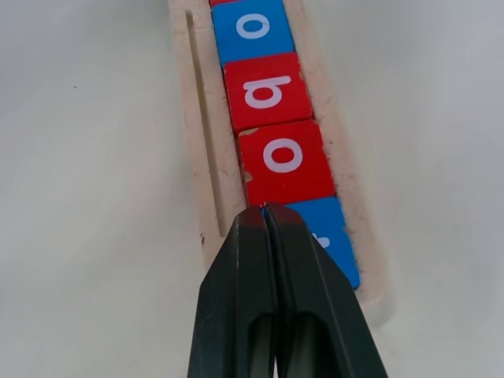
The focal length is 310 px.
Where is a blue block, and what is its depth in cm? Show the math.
Pixel: (264, 31)
Edges: (216, 36), (287, 21)
Size in pixels = √((287 - 216)² + (36 - 21)²) = 73 px
Physical size ≈ 2.9 cm
Depth = focal length · physical size / size in pixels = 310 · 2.9 / 73 = 12.3 cm
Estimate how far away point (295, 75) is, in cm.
11.9
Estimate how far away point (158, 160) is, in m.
0.143
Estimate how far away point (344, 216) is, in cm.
10.6
